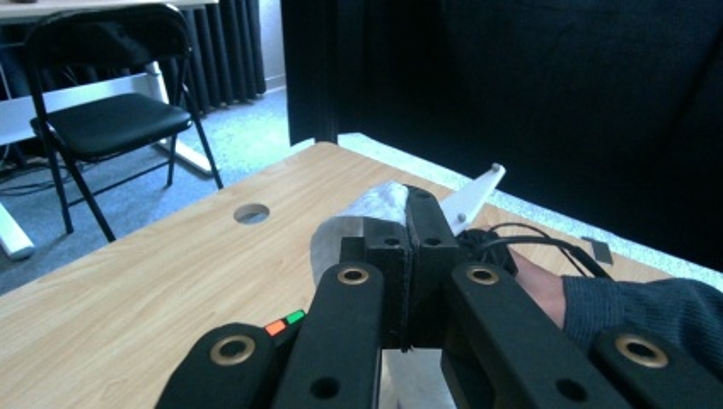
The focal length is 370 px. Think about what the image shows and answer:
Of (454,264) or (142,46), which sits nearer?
(454,264)

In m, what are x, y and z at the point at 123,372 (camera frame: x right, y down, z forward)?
(-0.210, 0.149, 0.325)

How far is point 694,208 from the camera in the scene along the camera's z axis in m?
1.057

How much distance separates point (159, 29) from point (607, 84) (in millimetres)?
1289

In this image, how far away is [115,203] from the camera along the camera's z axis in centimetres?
145.4

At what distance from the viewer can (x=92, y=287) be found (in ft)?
1.312

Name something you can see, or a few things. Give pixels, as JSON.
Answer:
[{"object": "wipe", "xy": [386, 203]}]

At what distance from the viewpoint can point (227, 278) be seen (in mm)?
421

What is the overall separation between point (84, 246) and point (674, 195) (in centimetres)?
189.3

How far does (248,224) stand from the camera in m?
0.505

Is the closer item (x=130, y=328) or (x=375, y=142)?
(x=130, y=328)

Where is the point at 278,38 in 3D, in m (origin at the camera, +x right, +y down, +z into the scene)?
(-0.547, -1.120, 2.483)

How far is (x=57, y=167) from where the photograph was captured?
1083mm

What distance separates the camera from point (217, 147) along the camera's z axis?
187.0 cm

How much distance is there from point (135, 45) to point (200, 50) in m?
1.119

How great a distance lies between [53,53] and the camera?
88.1cm

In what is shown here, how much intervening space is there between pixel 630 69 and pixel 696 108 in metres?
0.191

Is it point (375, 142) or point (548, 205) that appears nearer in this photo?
point (548, 205)
